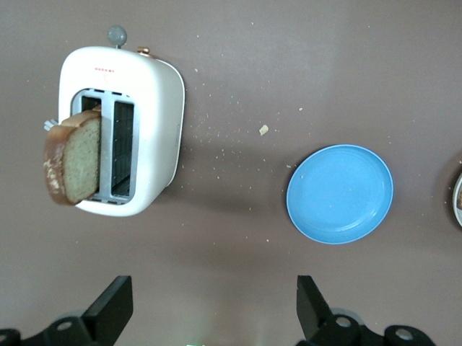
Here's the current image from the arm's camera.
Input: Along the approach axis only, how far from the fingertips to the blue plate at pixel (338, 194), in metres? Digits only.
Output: 0.37
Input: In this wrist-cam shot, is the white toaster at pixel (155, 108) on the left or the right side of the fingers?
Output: left
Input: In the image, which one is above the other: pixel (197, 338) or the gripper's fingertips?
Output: the gripper's fingertips
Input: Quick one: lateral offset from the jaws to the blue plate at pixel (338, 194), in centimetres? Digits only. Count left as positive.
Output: -21
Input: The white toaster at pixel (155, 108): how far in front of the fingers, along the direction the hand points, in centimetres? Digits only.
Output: 20
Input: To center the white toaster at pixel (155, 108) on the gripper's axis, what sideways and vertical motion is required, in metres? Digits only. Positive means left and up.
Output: 0.09, 0.13
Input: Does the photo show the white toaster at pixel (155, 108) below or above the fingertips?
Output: above
